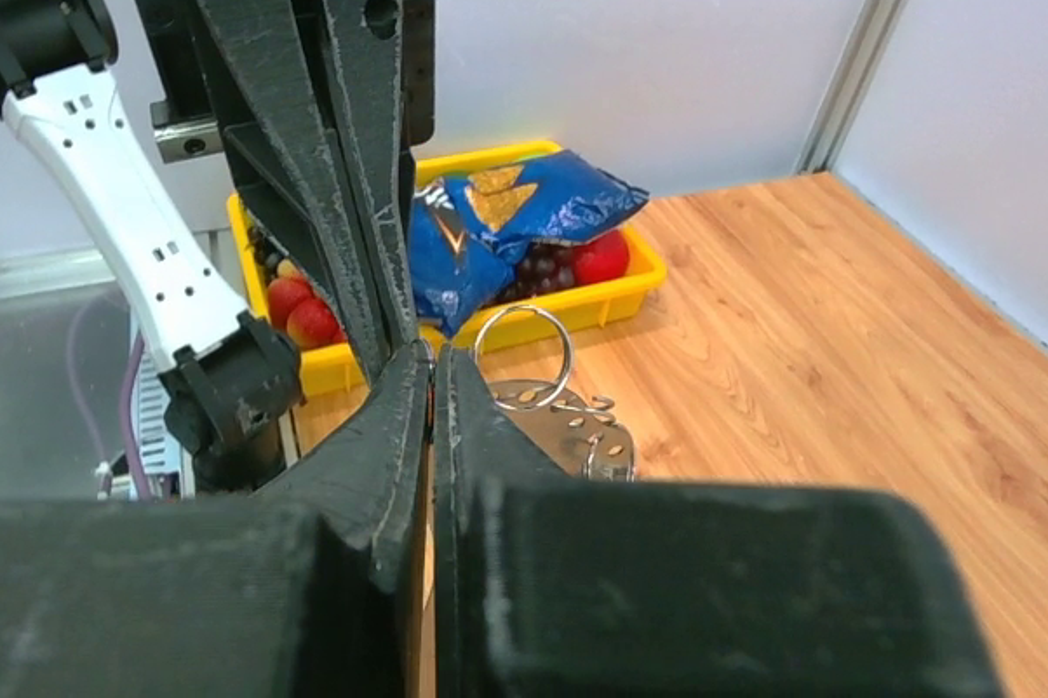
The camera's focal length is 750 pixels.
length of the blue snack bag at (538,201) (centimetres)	15.1
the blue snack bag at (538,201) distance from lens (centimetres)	67.5
